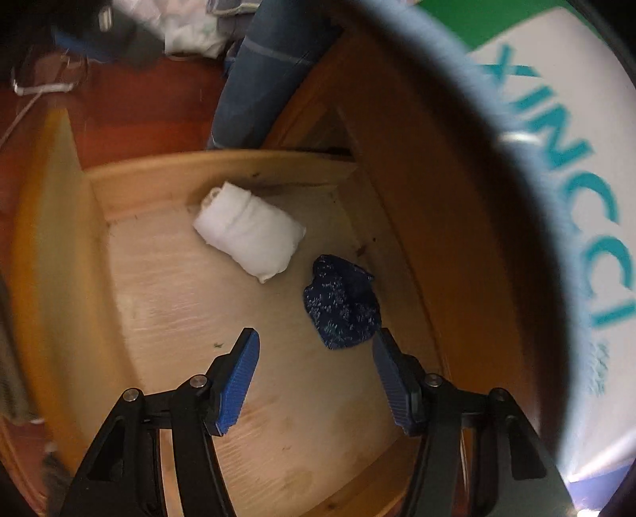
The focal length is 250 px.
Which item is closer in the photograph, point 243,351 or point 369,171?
point 243,351

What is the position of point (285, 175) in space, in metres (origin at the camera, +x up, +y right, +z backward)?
(0.094, -0.032, -0.232)

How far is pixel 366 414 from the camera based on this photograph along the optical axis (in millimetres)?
244

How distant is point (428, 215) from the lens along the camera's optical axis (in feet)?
0.394

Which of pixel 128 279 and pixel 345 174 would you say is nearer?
pixel 128 279

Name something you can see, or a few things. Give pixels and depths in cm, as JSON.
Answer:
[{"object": "underwear", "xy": [342, 306], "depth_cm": 23.1}, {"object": "drawer", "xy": [167, 318], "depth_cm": 17.1}, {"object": "rolled white cloth", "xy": [249, 235], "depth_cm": 18.9}]

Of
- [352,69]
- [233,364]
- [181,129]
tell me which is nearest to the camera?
[233,364]

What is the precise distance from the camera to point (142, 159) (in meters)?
0.130

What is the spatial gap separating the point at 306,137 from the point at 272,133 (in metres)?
0.037

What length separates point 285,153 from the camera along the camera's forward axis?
20.4 centimetres

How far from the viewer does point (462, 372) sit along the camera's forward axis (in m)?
0.120

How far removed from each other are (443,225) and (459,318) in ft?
0.169

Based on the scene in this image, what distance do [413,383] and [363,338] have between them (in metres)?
0.168

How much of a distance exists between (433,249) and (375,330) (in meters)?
0.136

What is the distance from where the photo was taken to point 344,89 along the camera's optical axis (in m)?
0.142

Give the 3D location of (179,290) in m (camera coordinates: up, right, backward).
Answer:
(-0.018, -0.116, -0.183)

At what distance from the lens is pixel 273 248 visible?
0.657ft

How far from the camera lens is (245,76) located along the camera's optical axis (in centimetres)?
15.6
